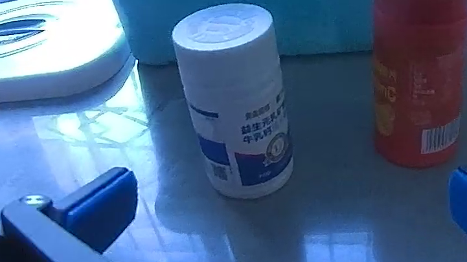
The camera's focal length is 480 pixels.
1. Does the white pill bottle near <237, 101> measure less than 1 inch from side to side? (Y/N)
N
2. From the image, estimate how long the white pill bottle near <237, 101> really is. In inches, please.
3.7 inches
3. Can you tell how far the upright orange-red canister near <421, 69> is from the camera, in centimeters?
21.1 centimeters
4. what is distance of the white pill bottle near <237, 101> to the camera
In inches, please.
8.0 inches
